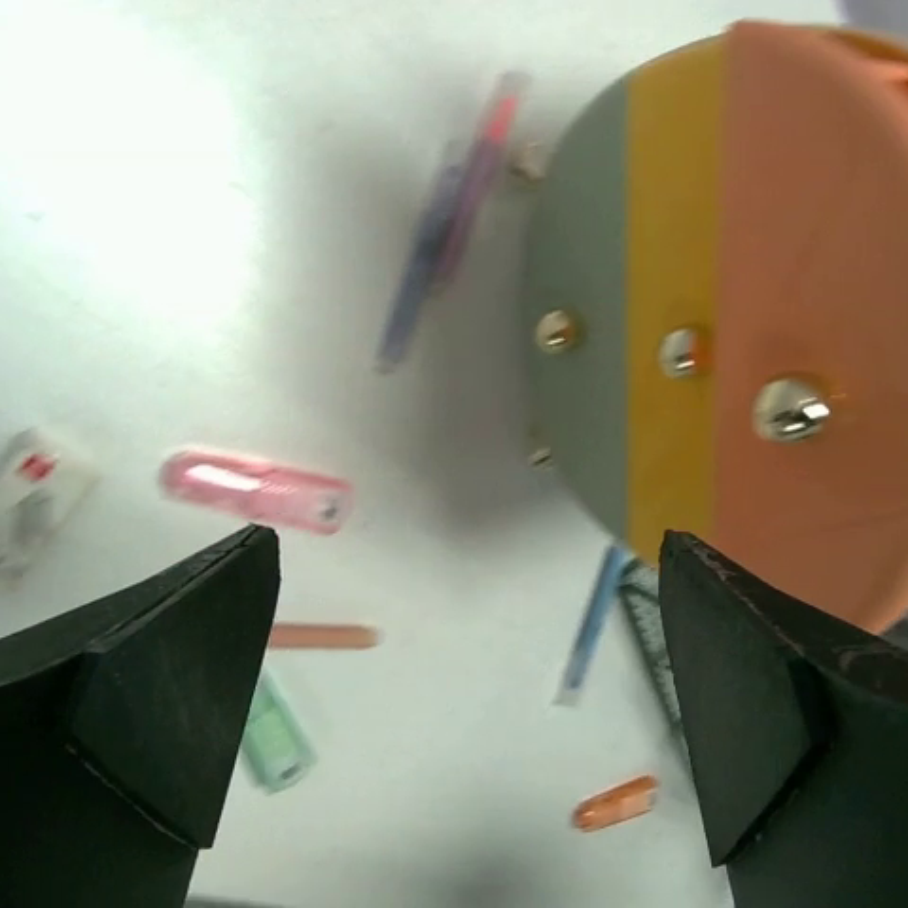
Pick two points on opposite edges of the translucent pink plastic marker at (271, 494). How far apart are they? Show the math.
Actual size ≈ 8.7 cm
Edges: (163, 466), (346, 514)
Apparent size = √((346 − 163)² + (514 − 466)²) = 189 px
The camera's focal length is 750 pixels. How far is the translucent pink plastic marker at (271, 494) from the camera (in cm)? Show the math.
Depth = focal length × actual size / apparent size = 750 × 8.7 / 189 = 34.5 cm
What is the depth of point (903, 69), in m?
0.223
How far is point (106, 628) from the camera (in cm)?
9.1
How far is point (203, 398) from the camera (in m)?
0.322
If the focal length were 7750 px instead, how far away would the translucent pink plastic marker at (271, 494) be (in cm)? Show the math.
Depth = focal length × actual size / apparent size = 7750 × 8.7 / 189 = 356.7 cm
